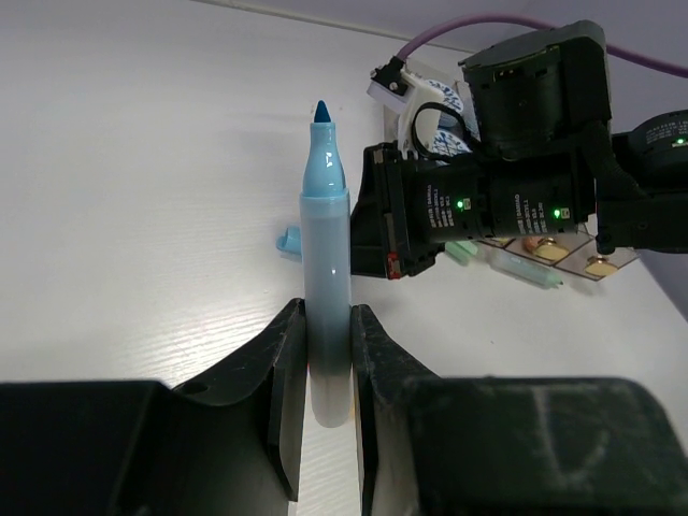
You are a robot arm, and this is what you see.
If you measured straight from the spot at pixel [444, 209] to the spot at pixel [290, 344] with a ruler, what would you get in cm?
20.7 centimetres
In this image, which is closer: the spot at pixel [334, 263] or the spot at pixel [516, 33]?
the spot at pixel [334, 263]
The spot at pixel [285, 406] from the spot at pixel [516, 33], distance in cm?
93.4 centimetres
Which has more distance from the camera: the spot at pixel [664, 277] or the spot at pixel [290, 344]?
the spot at pixel [664, 277]
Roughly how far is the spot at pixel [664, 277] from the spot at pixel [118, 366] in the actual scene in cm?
74.5 centimetres
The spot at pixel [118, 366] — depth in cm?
27.0 centimetres
